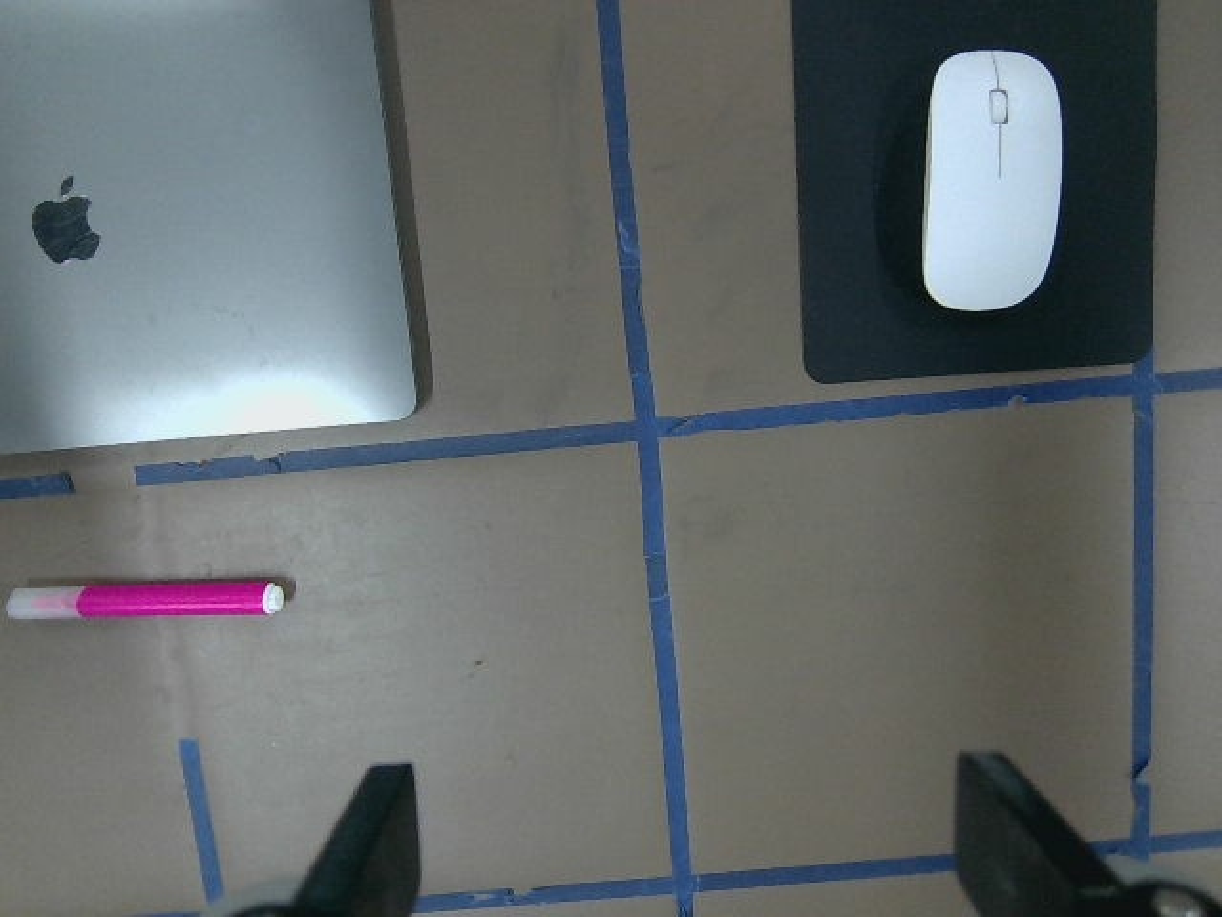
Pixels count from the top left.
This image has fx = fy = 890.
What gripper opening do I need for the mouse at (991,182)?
Approx. 5.9 cm.
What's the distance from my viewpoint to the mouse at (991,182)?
Approx. 38.6 cm.
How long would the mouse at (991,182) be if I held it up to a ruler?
Approx. 11.2 cm.
